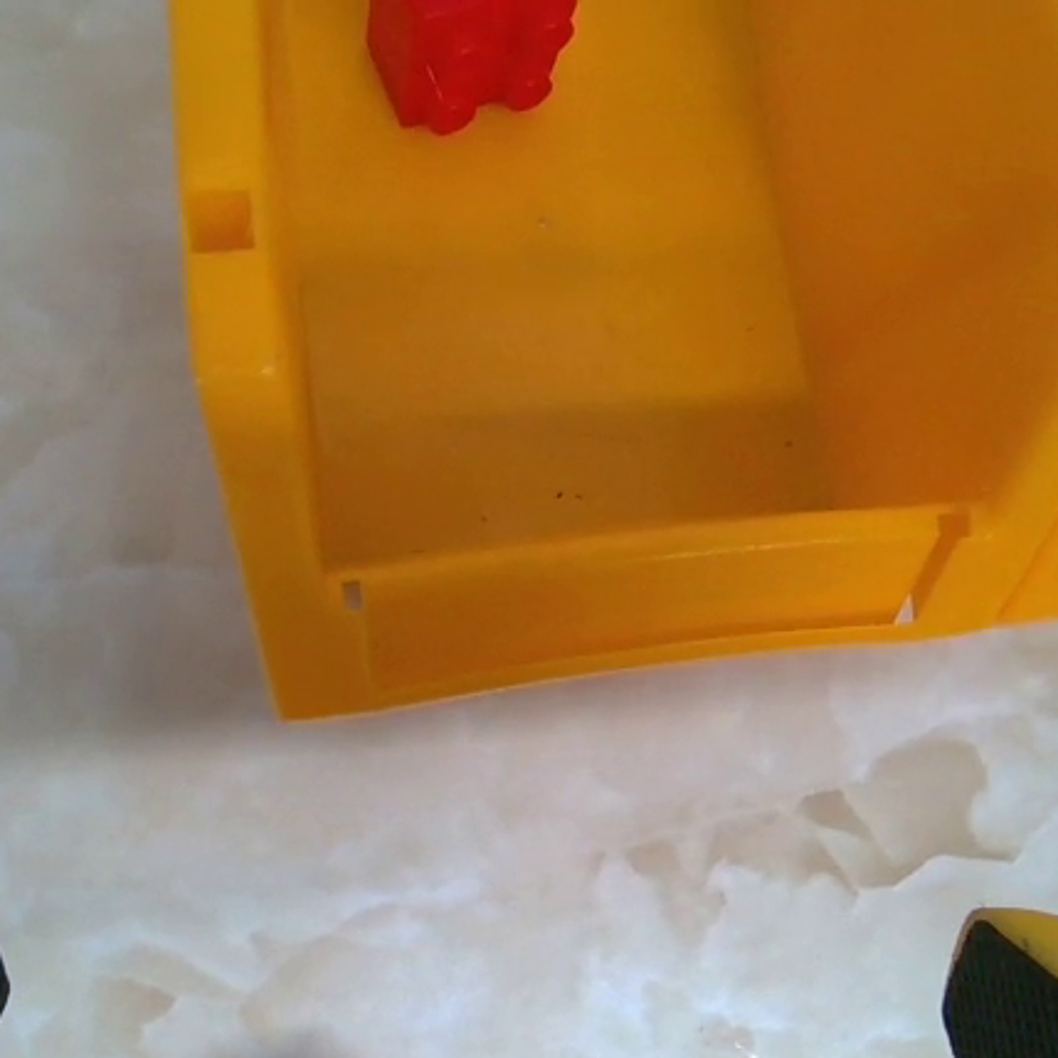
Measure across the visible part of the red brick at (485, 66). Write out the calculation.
Real size ≈ 3.3 cm
Edge pixels: (376, 66), (553, 66)
Apparent size = 553 − 376 = 177 px
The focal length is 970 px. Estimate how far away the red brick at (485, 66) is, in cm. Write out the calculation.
Distance from the camera = focal length × real size / apparent size = 970 × 3.3 / 177 = 18.1 cm
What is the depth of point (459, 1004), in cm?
17.6
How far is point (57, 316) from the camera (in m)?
0.179
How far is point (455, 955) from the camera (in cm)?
17.7
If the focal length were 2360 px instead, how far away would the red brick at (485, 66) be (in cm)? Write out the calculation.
Distance from the camera = focal length × real size / apparent size = 2360 × 3.3 / 177 = 44.0 cm
